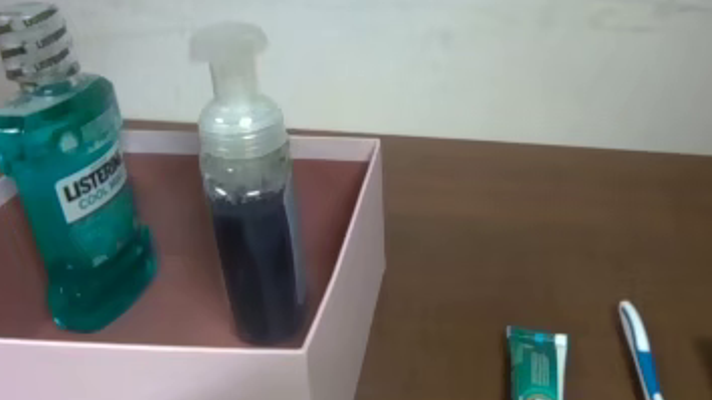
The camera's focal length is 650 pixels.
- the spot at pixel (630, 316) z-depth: 0.359 m
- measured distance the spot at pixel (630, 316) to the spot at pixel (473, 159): 0.257 m
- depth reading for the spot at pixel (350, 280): 0.317 m
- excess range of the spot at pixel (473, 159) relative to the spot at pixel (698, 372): 0.256 m
